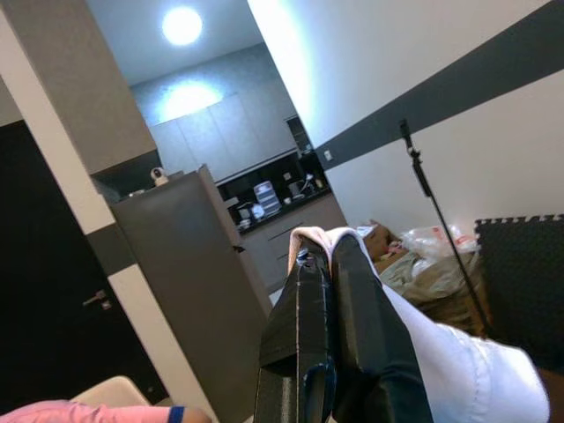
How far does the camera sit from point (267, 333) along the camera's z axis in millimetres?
73

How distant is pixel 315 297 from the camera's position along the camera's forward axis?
0.073m

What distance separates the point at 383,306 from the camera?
2.75 inches

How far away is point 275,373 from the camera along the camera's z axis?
68mm

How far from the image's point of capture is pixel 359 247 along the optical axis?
9.6 centimetres
